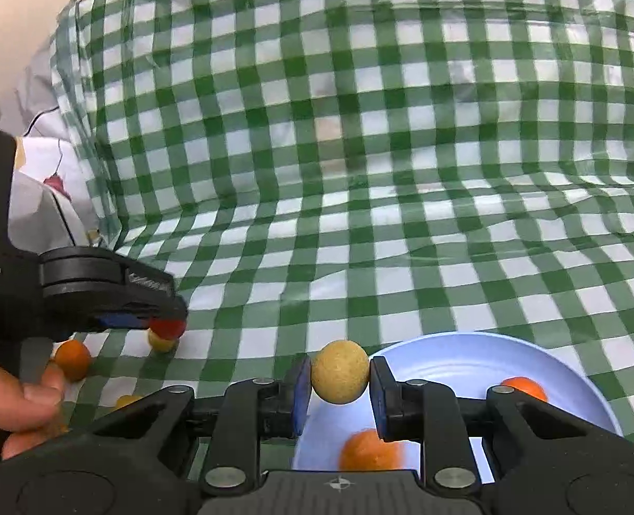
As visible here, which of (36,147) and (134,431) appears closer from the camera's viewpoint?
(134,431)

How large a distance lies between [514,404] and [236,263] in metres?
0.373

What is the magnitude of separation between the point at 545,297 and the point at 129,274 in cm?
31.3

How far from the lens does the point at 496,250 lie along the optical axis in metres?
0.359

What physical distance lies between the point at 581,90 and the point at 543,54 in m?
0.075

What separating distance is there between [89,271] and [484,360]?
244 millimetres

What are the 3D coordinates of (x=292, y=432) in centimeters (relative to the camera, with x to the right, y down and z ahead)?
(-0.7, 4.3, 9.0)

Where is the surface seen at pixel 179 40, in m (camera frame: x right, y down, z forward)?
(-0.191, -0.298, 0.452)

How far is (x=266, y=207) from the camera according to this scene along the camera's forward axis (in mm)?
515

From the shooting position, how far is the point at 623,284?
0.926ft

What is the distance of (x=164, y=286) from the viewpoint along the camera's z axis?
0.181m

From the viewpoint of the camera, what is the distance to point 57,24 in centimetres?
44.2

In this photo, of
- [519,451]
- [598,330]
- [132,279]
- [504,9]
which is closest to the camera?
[519,451]

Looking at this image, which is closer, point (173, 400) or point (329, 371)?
point (173, 400)

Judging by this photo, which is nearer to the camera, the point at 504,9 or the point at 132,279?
the point at 132,279

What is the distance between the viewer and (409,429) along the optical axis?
0.300ft

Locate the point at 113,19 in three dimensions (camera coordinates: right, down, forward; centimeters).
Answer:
(-30.8, -35.7, 44.4)

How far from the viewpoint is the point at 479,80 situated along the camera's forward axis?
439mm

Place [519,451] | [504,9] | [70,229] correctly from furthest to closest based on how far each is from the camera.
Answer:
[70,229] > [504,9] > [519,451]

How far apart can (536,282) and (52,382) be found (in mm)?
362

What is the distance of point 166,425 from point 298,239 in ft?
1.221

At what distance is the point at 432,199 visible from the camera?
0.445 m

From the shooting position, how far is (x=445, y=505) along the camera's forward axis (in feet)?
0.156
